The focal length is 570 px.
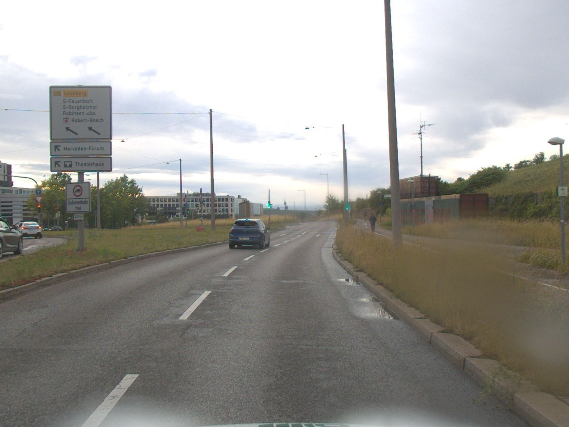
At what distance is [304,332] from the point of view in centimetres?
730

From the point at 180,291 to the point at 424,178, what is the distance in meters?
53.2

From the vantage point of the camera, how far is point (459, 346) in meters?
6.20

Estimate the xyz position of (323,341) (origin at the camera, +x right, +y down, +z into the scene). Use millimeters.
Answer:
(461, 1447, 6814)

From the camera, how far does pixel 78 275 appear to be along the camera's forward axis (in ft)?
43.9

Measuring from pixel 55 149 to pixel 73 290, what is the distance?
409 inches

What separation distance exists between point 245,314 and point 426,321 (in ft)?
8.69

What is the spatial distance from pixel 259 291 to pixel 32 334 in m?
4.76

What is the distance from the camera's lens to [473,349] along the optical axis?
19.8ft

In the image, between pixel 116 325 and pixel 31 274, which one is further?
pixel 31 274

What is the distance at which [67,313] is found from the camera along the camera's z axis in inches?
335

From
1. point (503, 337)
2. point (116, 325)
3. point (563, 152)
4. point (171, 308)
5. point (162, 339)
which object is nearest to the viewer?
point (503, 337)

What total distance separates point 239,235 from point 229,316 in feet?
63.0

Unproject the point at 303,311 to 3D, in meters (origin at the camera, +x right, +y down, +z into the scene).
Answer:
(0.30, 1.44, 8.88)

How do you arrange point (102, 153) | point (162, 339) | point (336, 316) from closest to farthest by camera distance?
point (162, 339)
point (336, 316)
point (102, 153)

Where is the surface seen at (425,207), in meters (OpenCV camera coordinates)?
(14.53, -0.63, 59.58)

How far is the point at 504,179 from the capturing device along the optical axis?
59.9m

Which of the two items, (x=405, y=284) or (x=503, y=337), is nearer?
(x=503, y=337)

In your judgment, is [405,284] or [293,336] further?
[405,284]

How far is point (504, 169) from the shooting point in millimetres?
61368

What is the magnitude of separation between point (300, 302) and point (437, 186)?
55.9m

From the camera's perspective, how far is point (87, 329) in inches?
287

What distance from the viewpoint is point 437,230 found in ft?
134
